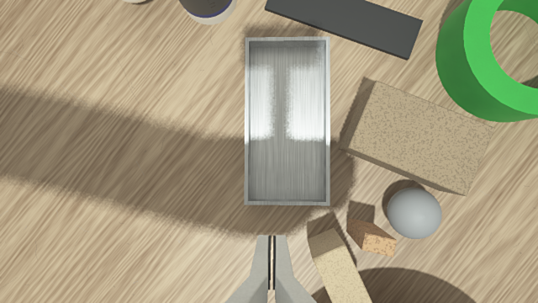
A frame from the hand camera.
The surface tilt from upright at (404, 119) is 90°.
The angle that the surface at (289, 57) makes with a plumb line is 90°.
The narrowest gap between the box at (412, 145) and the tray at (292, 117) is 1.0 centimeters.
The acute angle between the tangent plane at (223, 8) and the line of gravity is 0°.
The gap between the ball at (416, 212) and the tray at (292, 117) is 4.6 centimeters.
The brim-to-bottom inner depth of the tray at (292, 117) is 1.8 centimeters.
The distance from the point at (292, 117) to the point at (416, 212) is 12.2 centimeters.
